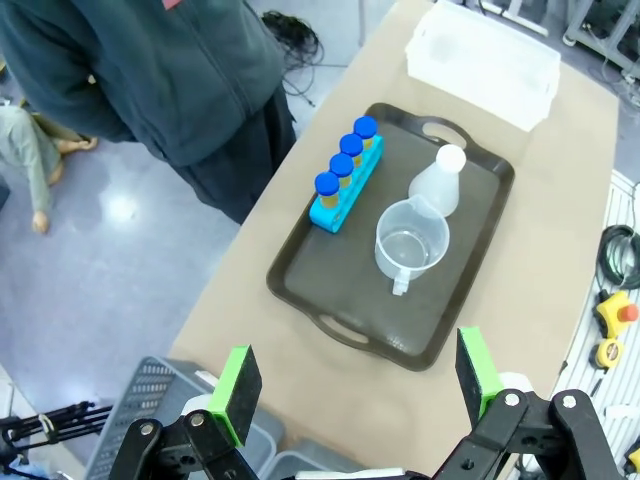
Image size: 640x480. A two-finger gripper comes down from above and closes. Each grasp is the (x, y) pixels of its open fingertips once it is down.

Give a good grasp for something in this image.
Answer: [[380, 273], [404, 261]]

